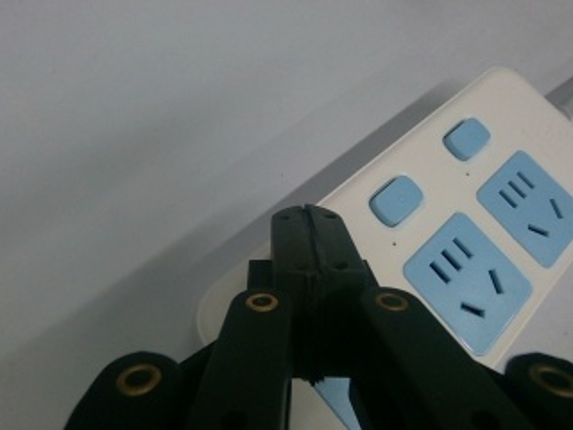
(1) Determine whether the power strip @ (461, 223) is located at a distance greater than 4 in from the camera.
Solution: Yep.
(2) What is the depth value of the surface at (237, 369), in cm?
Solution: 5.5 cm.
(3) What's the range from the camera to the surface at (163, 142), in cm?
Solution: 14.7 cm.
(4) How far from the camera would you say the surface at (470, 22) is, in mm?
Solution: 218 mm.
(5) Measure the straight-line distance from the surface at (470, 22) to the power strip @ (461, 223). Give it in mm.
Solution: 146 mm.
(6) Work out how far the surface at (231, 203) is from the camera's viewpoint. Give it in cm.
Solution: 14.5 cm.
